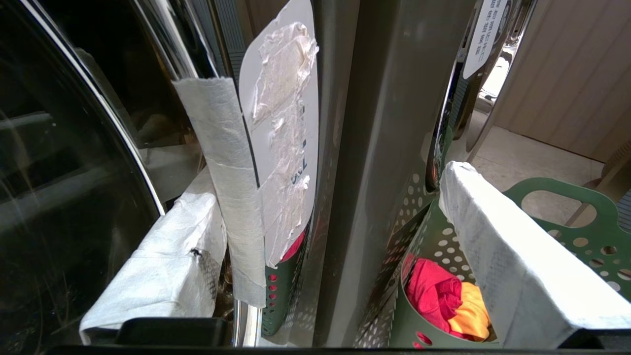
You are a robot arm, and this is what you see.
Checking: how far is the spot at pixel 465,310 from my camera right now? Answer in cm. Roughly is fine.
Around 44 cm.
How far is the spot at pixel 483,329 from me, looking through this camera? Answer in cm. Roughly is fine.
Around 44 cm.
I want to know how far the spot at pixel 465,310 is from the spot at pixel 483,329. Answer in cm. Roughly is fine.
4 cm
